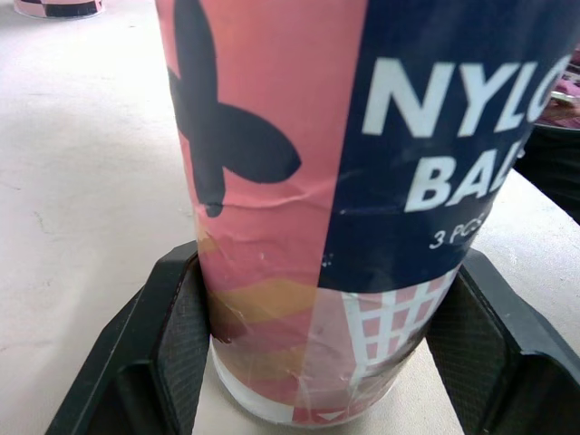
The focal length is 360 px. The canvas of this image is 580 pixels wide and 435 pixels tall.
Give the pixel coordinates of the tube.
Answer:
(299, 181)

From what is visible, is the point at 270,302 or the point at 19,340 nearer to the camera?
the point at 270,302

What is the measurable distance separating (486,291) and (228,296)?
48mm

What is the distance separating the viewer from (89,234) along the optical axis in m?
0.133

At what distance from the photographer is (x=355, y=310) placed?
61mm

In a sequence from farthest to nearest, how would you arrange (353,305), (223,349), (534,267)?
(534,267)
(223,349)
(353,305)

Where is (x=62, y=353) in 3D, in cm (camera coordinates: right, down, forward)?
(-6.4, 3.8, 9.9)

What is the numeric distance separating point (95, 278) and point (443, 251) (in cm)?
10.9

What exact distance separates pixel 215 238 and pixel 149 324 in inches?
0.72

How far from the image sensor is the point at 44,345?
0.100m

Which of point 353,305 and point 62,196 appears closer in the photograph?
point 353,305

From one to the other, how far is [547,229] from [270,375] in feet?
0.461

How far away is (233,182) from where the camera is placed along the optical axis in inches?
2.20

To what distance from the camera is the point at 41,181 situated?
154 millimetres

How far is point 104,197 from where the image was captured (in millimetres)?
150

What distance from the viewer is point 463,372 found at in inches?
2.68

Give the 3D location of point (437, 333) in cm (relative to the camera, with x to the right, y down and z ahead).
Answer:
(3.2, 2.6, 7.8)

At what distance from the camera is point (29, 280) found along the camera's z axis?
0.115m
